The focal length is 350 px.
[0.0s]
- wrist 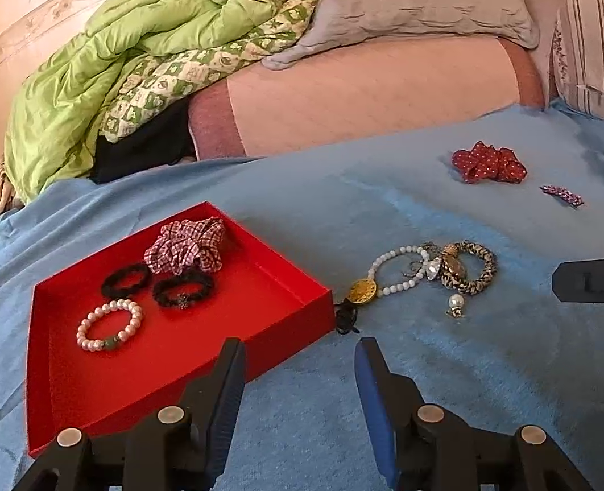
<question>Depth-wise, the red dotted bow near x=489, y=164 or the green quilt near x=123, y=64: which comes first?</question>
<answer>the red dotted bow</answer>
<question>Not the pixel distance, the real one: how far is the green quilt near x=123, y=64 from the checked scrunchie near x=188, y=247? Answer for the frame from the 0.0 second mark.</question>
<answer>59.5 cm</answer>
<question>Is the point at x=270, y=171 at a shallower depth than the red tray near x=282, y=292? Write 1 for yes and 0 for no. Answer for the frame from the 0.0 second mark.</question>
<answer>0</answer>
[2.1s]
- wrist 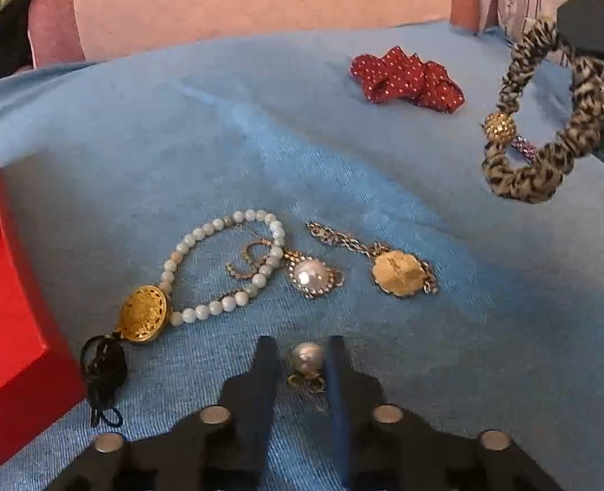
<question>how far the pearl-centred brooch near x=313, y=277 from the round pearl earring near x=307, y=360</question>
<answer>3.8 cm</answer>
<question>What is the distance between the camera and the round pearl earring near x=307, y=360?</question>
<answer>12.0 cm</answer>
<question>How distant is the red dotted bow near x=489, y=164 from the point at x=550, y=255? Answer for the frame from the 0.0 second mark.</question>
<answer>15.5 cm</answer>
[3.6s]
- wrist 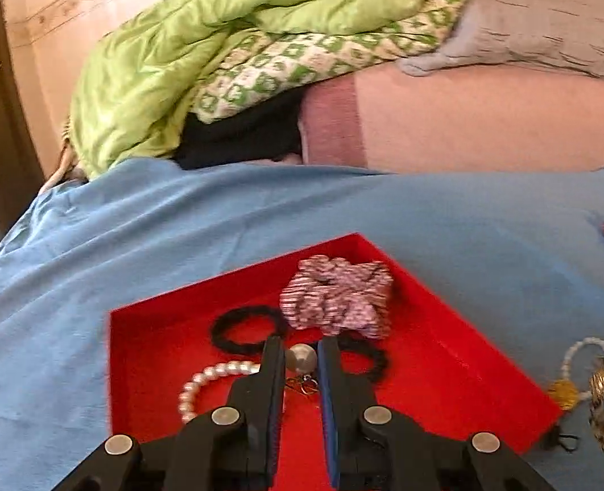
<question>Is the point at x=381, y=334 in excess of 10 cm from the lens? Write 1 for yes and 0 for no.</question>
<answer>1</answer>
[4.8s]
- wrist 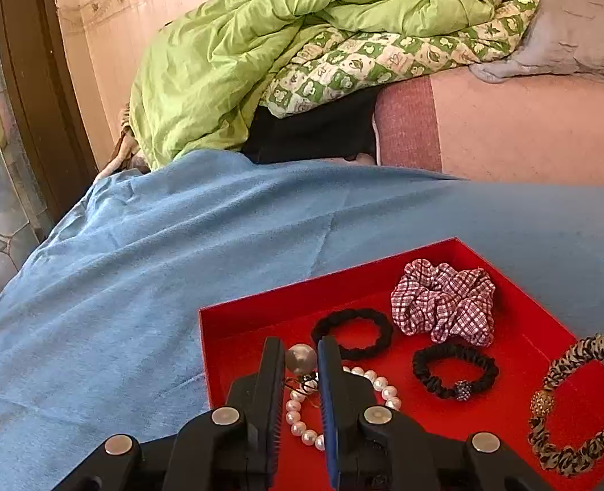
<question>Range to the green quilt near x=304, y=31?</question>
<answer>57.9 cm</answer>
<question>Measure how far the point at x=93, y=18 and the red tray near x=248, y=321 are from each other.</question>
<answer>111.5 cm</answer>
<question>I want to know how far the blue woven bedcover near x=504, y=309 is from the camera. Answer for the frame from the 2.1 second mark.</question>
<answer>14.0 cm</answer>
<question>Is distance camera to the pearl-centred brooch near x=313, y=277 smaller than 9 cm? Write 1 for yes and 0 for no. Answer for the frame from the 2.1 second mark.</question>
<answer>0</answer>
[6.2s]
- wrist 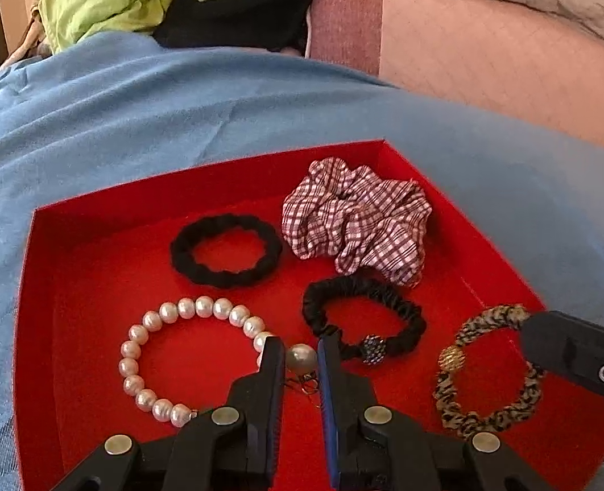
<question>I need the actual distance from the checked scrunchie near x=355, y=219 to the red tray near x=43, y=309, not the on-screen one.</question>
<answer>16.9 cm</answer>
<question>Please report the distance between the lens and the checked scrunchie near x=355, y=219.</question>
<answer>17.5 cm</answer>
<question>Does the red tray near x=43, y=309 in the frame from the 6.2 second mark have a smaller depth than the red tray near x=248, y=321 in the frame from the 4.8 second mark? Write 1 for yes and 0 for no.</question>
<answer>1</answer>
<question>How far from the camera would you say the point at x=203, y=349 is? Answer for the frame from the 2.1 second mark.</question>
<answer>12.6 cm</answer>
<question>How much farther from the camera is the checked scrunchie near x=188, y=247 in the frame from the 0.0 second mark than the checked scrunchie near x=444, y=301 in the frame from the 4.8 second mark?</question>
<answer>8.9 cm</answer>
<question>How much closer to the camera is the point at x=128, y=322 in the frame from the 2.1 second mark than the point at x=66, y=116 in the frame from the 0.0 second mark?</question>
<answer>44.0 cm</answer>
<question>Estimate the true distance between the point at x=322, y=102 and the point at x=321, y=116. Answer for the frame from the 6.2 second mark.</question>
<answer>3.7 cm</answer>
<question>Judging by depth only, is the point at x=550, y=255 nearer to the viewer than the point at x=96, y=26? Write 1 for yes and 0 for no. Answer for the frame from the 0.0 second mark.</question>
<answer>1</answer>
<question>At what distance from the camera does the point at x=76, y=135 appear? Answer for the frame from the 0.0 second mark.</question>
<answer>60.1 cm</answer>
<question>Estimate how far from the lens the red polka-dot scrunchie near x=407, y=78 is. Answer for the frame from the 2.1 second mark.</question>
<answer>24.7 cm</answer>
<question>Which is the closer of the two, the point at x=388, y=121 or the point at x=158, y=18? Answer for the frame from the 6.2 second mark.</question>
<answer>the point at x=388, y=121</answer>
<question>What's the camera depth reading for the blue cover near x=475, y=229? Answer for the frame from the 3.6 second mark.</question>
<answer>36.8 cm</answer>
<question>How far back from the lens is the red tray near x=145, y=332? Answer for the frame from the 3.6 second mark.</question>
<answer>27.5 cm</answer>
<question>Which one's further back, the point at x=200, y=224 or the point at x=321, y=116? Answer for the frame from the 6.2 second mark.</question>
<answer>the point at x=321, y=116</answer>
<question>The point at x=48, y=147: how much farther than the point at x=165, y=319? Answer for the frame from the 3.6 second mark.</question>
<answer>61.3 cm</answer>
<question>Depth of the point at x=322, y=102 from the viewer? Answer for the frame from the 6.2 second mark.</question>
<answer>36.1 cm</answer>
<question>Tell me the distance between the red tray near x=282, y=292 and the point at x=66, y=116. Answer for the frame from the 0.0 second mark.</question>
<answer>62.6 cm</answer>
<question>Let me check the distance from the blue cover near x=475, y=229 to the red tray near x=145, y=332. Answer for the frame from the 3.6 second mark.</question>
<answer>36.0 cm</answer>
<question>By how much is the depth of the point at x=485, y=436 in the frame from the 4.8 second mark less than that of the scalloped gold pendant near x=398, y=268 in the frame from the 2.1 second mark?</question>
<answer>8.8 cm</answer>
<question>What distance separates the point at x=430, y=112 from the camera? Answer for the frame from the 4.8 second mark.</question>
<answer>52.0 cm</answer>
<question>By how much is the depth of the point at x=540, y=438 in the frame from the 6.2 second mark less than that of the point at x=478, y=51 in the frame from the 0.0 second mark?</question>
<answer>49.7 cm</answer>
